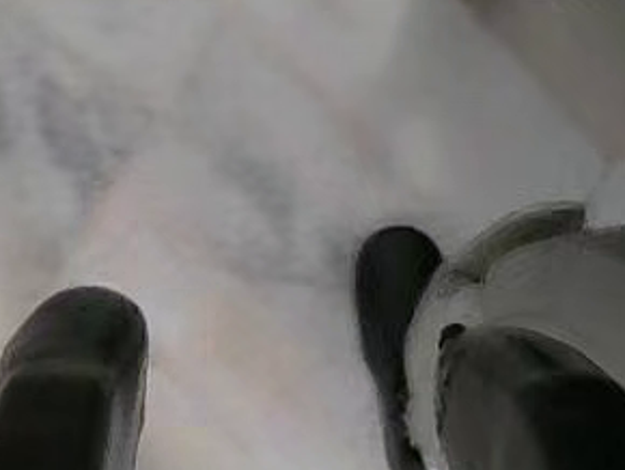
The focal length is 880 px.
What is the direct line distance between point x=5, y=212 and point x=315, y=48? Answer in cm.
25.9 centimeters

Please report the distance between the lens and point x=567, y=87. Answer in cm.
65.1 centimeters

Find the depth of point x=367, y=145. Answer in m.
0.644 meters

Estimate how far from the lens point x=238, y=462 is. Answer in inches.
25.2 inches

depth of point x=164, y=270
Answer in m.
0.637 meters

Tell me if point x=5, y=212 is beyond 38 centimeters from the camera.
yes

